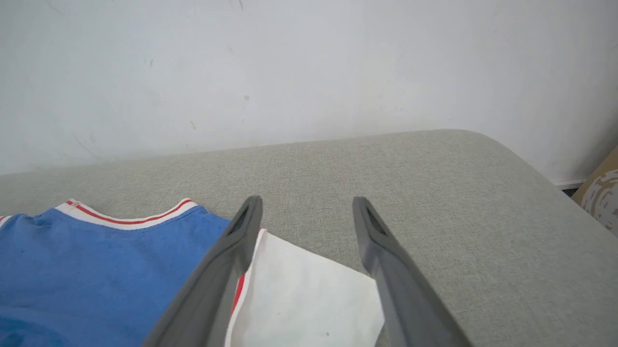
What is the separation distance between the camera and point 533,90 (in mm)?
461

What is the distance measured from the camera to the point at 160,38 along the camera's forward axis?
0.383m

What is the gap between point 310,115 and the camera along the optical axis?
483mm

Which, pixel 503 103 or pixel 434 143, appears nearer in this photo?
pixel 434 143

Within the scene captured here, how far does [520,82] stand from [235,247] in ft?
2.038

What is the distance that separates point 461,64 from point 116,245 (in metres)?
0.581

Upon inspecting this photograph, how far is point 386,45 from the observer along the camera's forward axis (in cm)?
40.4

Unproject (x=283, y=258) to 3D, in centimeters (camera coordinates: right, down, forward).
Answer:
(-2.4, 6.2, 21.3)

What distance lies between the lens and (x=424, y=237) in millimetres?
227

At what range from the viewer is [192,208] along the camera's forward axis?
0.250 meters

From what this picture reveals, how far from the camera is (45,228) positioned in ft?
0.807

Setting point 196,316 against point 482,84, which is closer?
point 196,316

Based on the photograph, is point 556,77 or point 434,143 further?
point 556,77

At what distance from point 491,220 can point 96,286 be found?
0.374 meters

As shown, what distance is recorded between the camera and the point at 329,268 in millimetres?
205

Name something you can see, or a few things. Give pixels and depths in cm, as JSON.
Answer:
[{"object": "plain scuffed white wall", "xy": [309, 73], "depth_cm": 42.9}]

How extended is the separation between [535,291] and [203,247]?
0.284m

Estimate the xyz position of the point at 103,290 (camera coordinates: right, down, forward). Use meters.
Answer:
(-0.172, 0.084, 0.190)
